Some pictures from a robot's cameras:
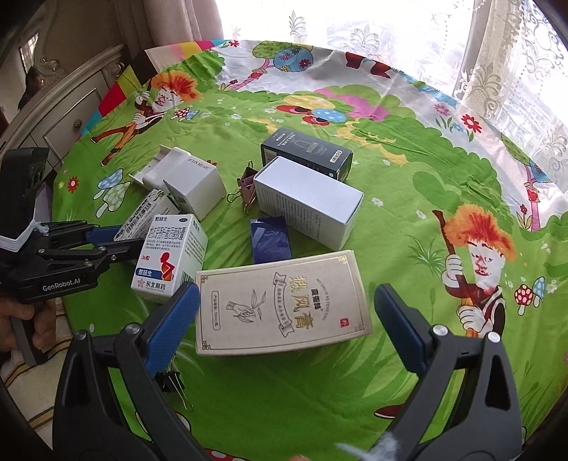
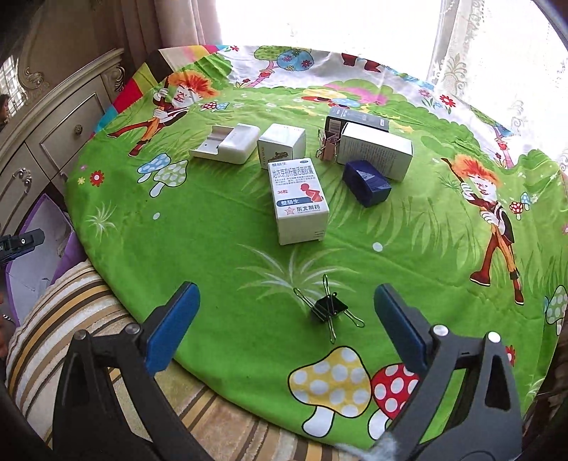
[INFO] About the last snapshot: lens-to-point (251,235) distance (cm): 20
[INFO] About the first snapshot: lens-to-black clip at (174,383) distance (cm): 11
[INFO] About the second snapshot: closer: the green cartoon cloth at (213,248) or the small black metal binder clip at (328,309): small black metal binder clip
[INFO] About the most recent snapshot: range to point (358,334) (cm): 14
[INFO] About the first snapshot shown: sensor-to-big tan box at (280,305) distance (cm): 11
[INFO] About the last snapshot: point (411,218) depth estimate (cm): 21
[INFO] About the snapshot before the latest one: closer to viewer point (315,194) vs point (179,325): point (179,325)
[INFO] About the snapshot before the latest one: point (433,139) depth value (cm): 26
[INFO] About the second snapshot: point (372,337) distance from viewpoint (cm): 14
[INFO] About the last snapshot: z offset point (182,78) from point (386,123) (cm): 13
